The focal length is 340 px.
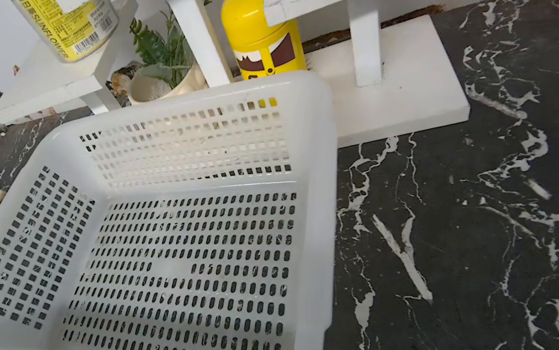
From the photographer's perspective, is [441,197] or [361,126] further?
[361,126]

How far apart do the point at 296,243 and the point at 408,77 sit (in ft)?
0.671

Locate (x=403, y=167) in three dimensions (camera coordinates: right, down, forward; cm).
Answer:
(11.2, -0.5, 35.8)

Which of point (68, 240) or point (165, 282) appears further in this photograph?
point (68, 240)

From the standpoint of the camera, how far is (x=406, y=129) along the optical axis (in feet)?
1.231

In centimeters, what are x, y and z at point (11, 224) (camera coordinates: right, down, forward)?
(-29.7, 5.0, 32.8)

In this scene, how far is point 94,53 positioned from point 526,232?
0.402m

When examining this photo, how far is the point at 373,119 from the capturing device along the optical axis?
38.2cm

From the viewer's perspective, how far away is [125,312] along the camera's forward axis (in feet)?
1.074

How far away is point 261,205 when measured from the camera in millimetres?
365

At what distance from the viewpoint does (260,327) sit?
296mm

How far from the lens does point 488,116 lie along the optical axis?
0.368m

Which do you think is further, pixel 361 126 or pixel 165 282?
pixel 361 126

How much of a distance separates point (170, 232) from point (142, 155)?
3.65 inches

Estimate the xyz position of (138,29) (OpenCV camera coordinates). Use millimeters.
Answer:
(-173, -165, 408)

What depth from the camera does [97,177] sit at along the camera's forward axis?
1.391 ft

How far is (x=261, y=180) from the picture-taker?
15.01 inches

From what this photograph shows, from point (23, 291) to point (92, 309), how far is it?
0.078 m

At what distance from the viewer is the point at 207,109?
0.340 m

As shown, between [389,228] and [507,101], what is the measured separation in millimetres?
160

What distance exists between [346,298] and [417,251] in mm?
68
